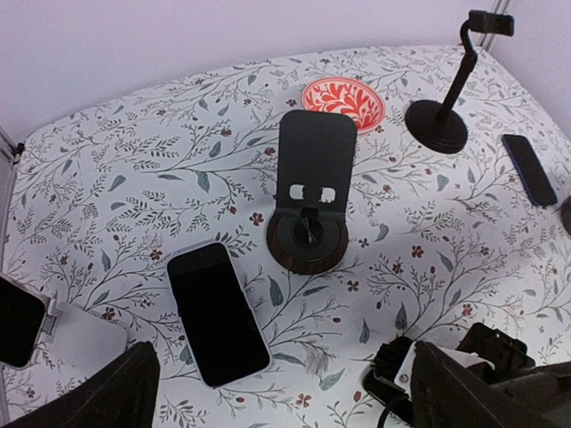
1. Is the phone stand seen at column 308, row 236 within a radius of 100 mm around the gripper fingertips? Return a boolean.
False
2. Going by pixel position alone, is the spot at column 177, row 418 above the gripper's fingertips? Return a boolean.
False
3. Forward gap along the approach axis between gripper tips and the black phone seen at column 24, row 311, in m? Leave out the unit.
0.07
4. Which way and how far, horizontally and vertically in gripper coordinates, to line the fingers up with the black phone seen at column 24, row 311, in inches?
9 left, then 3 down
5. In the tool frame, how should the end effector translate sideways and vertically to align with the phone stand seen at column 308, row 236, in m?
0.03 right, then 0.08 down
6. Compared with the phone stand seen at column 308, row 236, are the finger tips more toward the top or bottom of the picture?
Bottom
